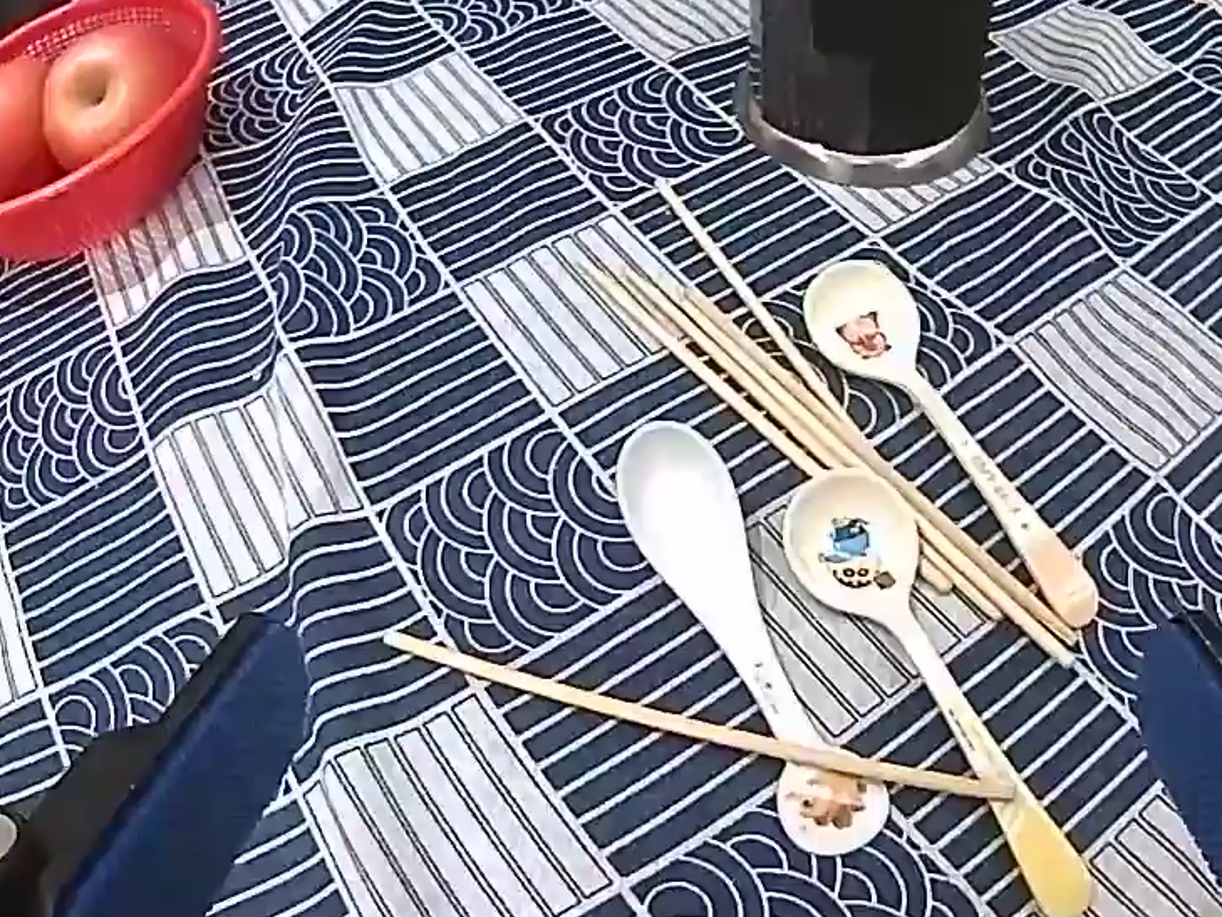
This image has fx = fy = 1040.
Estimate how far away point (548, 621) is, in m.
0.309
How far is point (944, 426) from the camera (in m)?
0.340
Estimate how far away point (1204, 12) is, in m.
0.528
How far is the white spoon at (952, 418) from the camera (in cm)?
36.9
